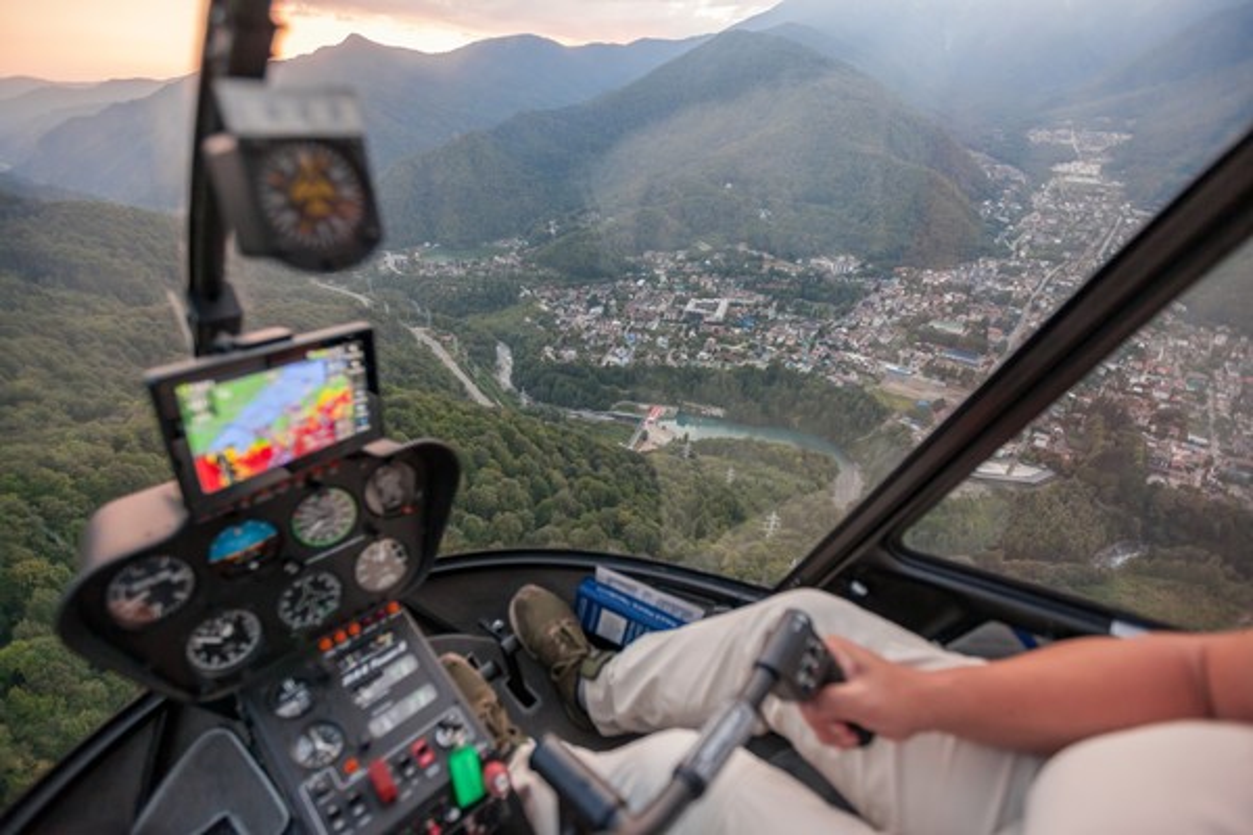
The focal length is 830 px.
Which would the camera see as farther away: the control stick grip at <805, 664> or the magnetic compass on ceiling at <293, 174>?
It would be the control stick grip.
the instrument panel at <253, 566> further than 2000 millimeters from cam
no
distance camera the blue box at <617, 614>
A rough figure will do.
It's roughly 109 centimeters from the lens.
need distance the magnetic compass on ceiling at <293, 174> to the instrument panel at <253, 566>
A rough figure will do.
Estimated: 46 centimeters.
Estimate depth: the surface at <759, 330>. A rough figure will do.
It's 108 centimeters away.
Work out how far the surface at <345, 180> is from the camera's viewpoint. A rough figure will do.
Around 45 centimeters.
